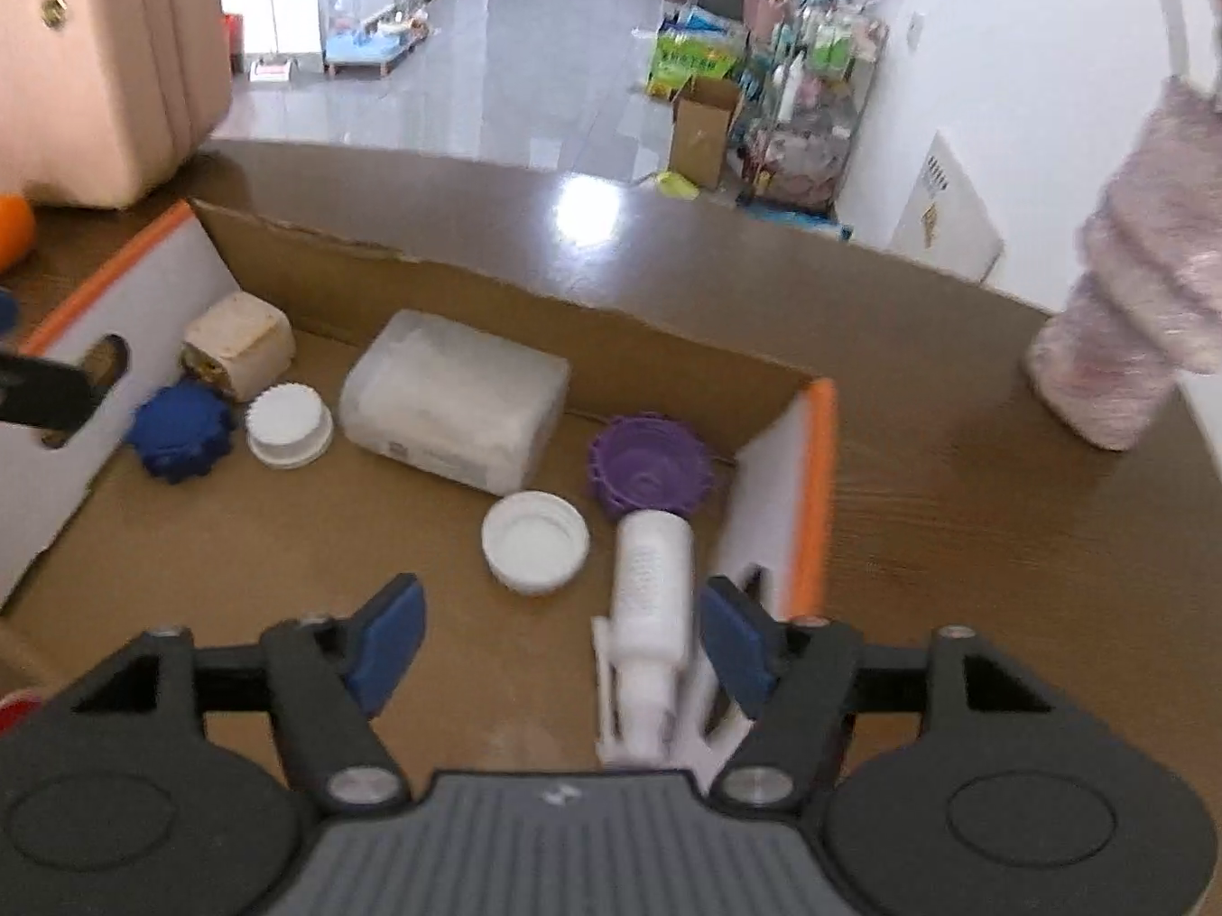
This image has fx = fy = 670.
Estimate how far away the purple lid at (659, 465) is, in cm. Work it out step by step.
Physical span ≈ 5.3 cm
Endpoints: (588, 468), (710, 463)
Span in the image = √((710 − 588)² + (468 − 463)²) = 122 px
Distance from the camera = focal length × physical span ÷ span in the image = 670 × 5.3 ÷ 122 = 29.1 cm
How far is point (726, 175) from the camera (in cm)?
199.0
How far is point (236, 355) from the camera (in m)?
0.286
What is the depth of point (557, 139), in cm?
215.2
